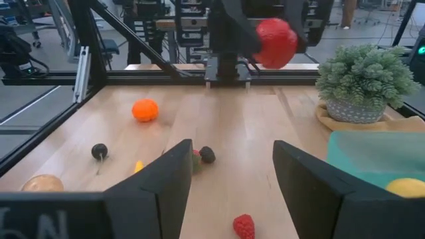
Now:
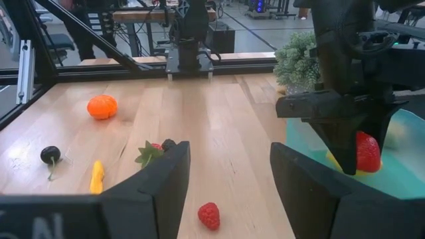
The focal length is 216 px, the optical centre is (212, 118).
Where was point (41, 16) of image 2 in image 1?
[97, 24]
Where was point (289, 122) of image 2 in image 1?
[331, 139]
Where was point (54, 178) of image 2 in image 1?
[101, 173]
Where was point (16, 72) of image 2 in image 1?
[74, 73]
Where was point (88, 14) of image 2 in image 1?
[134, 22]
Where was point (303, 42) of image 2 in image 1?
[351, 57]
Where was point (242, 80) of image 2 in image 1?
[279, 92]
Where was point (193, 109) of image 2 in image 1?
[230, 118]
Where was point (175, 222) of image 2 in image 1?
on the gripper
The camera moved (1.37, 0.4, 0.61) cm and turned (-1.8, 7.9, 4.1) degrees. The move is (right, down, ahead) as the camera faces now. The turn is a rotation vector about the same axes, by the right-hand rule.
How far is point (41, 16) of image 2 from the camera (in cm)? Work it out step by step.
In image 1: (97, 24)
Lens distortion: small
Corrected for the turn = (97, 24) rotated by (1.8, -7.9, -4.1) degrees = (46, 17)
Shift in x = 46 - 41 = 5 px, too small to triangulate
Depth ≈ 48.9 cm
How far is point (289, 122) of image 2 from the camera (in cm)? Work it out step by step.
In image 1: (331, 139)
Lens distortion: small
Corrected for the turn = (331, 139) rotated by (1.8, -7.9, -4.1) degrees = (295, 124)
Shift in x = 295 - 289 = 6 px, too small to triangulate
Depth ≈ 30.0 cm
